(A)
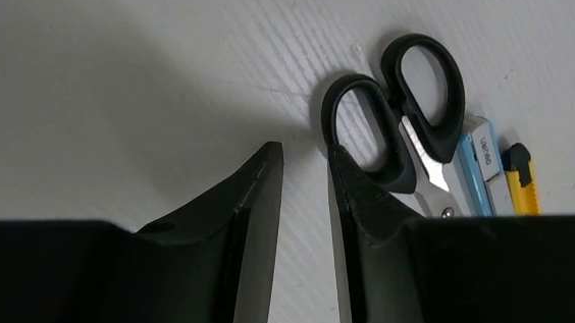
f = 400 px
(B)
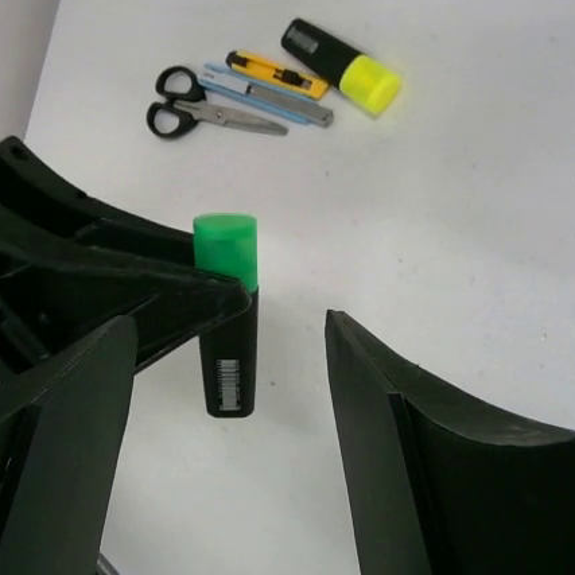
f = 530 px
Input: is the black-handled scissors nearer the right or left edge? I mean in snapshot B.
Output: Left
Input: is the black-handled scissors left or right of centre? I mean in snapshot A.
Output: Right
